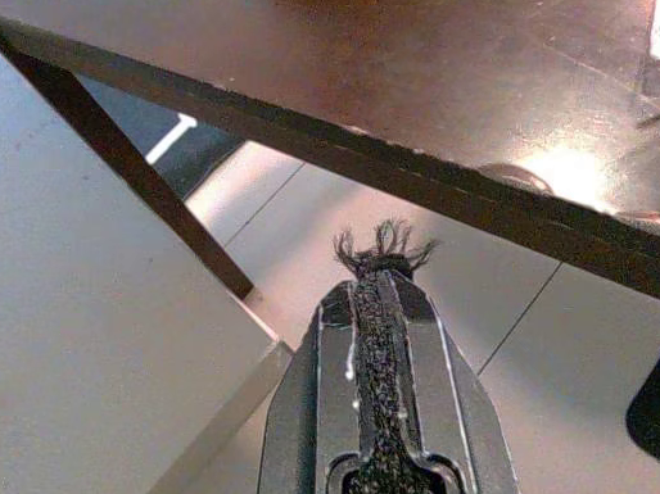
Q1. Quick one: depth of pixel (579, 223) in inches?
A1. Approx. 7.7 inches.

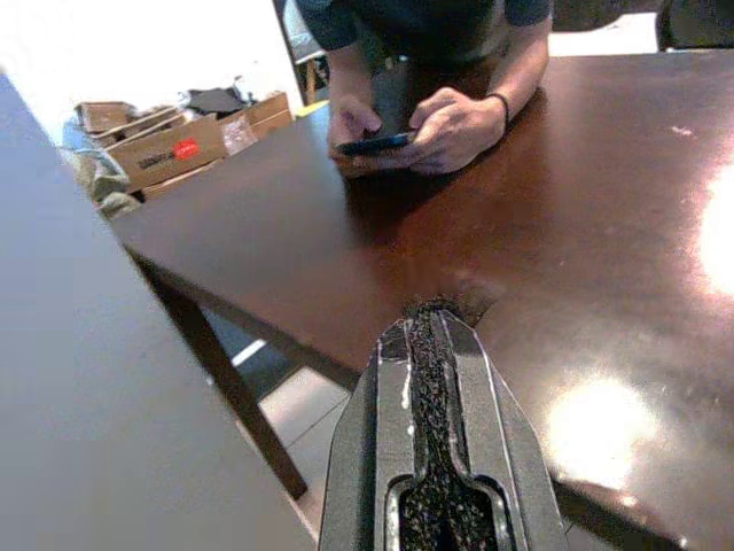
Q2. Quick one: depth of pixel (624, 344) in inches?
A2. Approx. 11.0 inches.

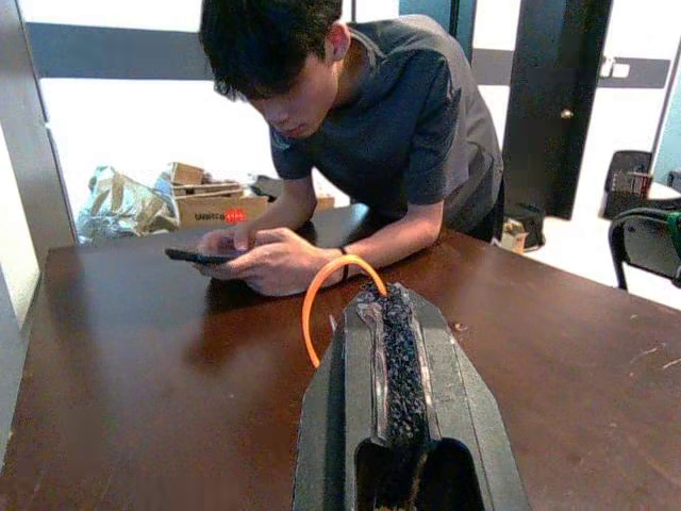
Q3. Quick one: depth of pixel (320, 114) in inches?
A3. Approx. 23.7 inches.

